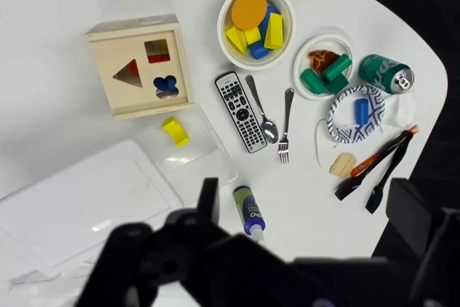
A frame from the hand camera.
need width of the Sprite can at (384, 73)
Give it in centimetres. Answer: About 6.5 centimetres, judging by the image.
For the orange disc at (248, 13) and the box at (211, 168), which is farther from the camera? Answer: My answer is the box.
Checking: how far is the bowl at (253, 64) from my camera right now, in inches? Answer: Looks like 24.6 inches.
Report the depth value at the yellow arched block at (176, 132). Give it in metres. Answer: That's 0.682 metres.
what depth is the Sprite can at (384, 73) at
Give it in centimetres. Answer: 65.8 centimetres or so.
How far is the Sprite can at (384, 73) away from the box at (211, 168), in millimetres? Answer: Straight line: 446 millimetres.
